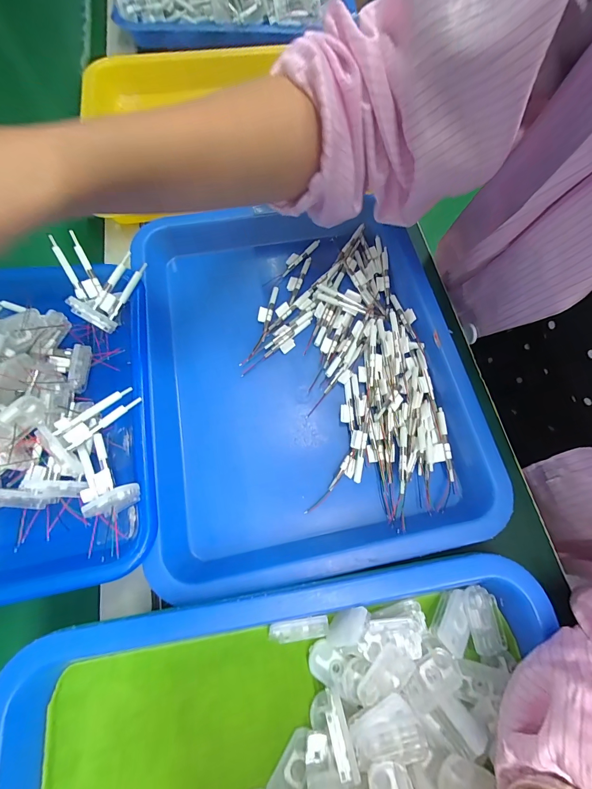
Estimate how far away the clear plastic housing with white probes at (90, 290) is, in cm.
26.7
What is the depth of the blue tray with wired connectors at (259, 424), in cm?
29.5
